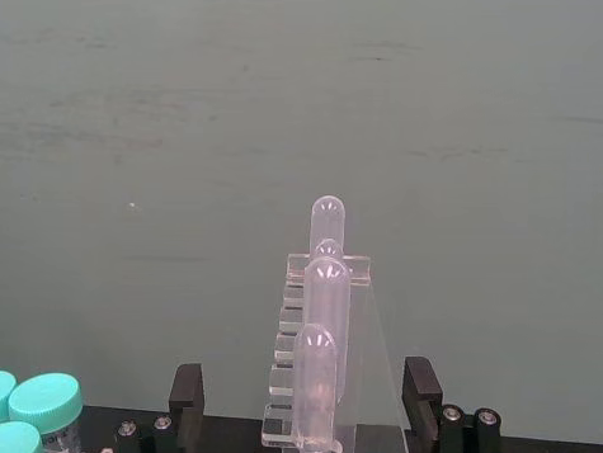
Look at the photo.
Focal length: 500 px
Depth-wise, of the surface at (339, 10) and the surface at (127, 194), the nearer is the surface at (339, 10).
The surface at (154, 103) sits 26.8 inches from the camera.
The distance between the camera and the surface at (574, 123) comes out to 25.5 inches.
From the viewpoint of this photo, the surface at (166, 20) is 25.2 inches away.
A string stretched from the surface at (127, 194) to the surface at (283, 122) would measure 10.2 inches.
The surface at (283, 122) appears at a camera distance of 26.7 inches.
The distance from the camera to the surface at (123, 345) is 32.8 inches.
